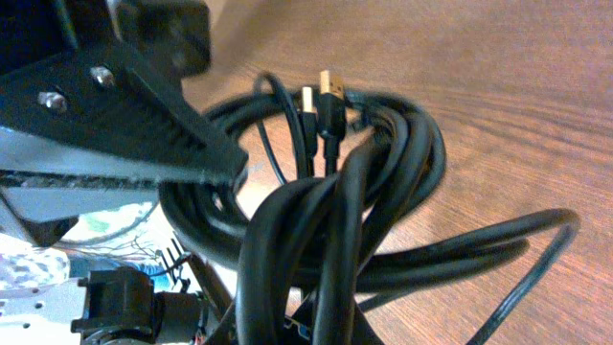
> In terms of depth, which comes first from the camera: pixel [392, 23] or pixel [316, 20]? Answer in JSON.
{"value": "pixel [392, 23]"}
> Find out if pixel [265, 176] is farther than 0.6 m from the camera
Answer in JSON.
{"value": false}
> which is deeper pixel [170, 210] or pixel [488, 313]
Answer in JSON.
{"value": "pixel [488, 313]"}
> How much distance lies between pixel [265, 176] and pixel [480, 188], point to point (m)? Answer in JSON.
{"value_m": 0.295}
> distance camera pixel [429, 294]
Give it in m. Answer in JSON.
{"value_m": 0.255}
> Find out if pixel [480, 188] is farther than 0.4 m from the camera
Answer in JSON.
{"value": false}
